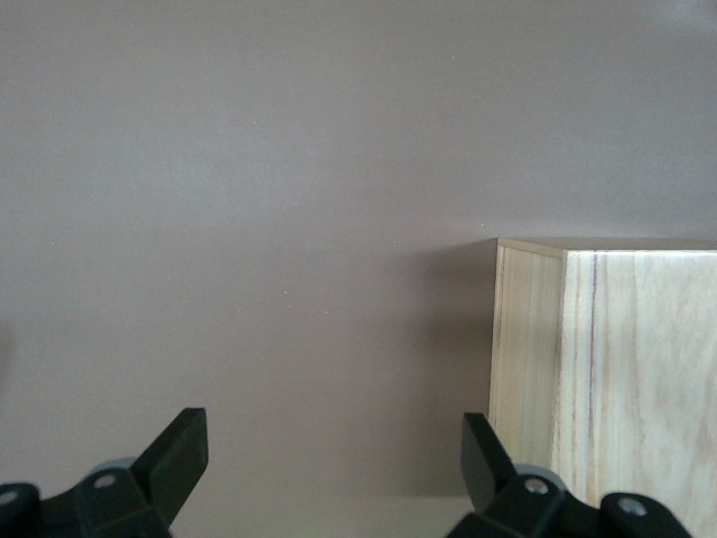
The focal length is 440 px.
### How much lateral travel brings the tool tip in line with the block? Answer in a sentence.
It comes to 255 mm right.

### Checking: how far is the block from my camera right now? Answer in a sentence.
I'd say 437 mm.

